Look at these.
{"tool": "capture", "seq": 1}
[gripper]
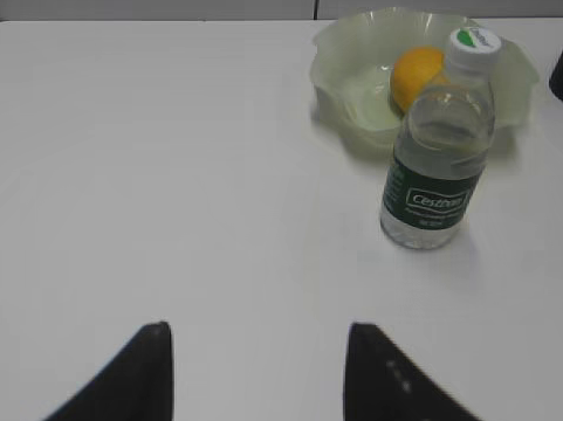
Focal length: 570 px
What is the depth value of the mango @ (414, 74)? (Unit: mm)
about 553 mm
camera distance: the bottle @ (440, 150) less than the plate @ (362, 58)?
yes
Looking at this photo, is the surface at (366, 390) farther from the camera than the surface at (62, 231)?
no
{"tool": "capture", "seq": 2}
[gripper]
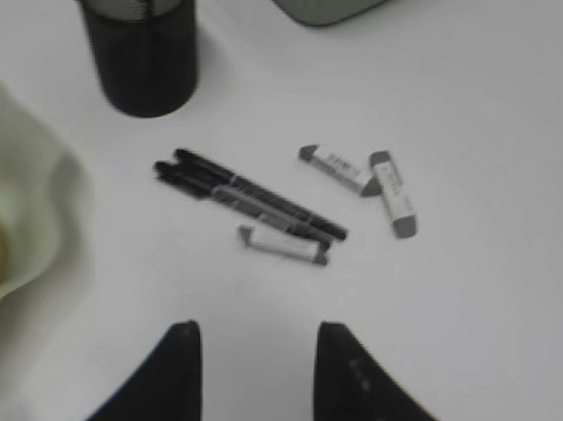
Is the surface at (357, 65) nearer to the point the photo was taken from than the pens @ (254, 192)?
no
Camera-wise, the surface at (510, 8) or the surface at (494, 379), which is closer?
the surface at (494, 379)
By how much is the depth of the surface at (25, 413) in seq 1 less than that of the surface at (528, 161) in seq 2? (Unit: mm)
94 mm
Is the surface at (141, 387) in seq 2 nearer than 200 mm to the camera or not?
yes
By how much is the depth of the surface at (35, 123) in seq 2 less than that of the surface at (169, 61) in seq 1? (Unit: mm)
273 mm
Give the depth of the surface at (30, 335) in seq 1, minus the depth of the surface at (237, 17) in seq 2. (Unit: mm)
-97 mm
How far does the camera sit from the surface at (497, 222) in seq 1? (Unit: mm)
about 489 mm
